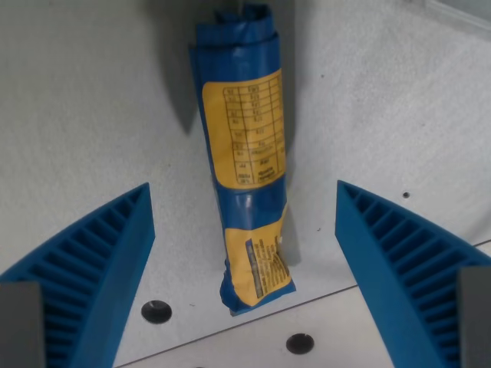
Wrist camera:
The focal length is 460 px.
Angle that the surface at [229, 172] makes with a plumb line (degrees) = 58
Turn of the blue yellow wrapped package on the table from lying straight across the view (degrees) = 84
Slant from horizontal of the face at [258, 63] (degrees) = 13
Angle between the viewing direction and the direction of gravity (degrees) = 28
